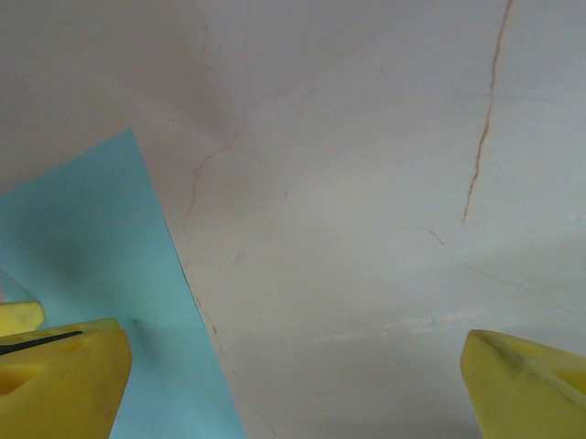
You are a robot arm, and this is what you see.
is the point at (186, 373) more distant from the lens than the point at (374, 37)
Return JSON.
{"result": true}
